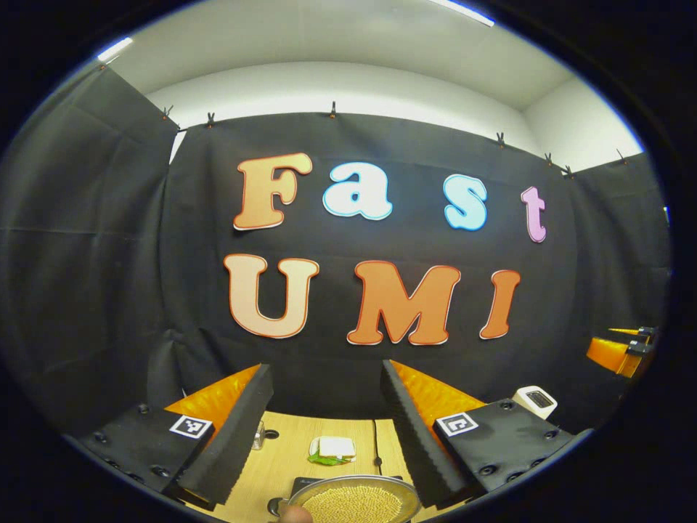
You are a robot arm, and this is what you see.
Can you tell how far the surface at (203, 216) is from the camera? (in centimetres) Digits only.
71.4

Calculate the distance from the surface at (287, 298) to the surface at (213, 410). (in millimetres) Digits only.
643

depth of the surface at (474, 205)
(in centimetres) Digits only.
67.4

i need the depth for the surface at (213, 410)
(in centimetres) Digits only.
6.9

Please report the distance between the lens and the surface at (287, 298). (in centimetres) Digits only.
69.5

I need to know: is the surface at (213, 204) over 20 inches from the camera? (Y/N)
Y

